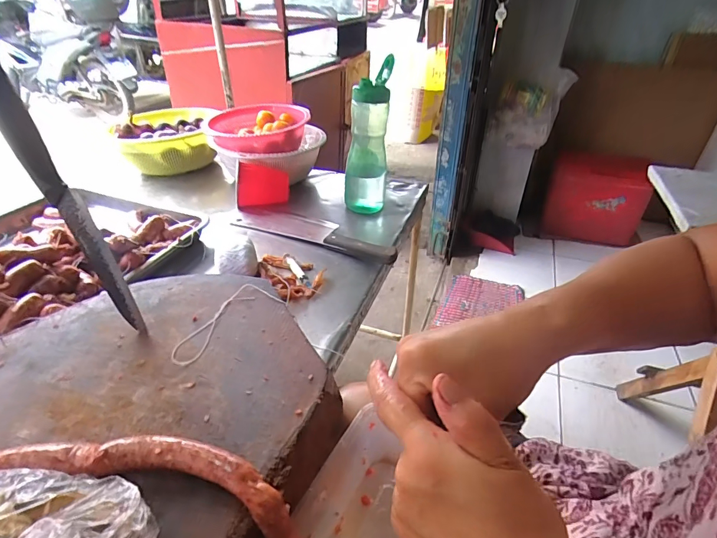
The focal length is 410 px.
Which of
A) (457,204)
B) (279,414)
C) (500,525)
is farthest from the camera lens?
(457,204)

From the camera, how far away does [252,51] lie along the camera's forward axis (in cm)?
183.4

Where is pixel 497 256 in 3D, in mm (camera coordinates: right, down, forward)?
(653, -57, 1917)

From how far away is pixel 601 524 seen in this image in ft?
1.04

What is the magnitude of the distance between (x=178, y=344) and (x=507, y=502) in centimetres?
35.8

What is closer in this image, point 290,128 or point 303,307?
point 303,307

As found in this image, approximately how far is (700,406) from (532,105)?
4.416 ft

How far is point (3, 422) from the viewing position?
1.177ft

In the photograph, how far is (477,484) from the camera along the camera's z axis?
0.651 feet

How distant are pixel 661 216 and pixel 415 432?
2.25 meters

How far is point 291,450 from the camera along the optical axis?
0.34 metres

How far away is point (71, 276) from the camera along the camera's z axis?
1.878 feet

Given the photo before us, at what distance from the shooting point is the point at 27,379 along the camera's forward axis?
39.6 centimetres

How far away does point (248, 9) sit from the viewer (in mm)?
2197

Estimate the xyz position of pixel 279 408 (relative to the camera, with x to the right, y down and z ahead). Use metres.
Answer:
(-0.072, 0.126, 0.369)

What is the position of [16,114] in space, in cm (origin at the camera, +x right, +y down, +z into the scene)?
(-27.8, -12.6, 33.2)

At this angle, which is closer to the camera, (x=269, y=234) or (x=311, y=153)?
(x=269, y=234)

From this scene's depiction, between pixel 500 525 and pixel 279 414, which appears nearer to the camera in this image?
pixel 500 525

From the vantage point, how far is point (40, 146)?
0.35 m

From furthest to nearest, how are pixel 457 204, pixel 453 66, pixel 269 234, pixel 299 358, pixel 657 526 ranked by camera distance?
pixel 457 204 > pixel 453 66 > pixel 269 234 > pixel 299 358 > pixel 657 526

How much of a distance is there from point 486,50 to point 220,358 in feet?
4.64

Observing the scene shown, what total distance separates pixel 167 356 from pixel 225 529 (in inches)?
7.64

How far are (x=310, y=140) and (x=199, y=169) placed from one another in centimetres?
29.3
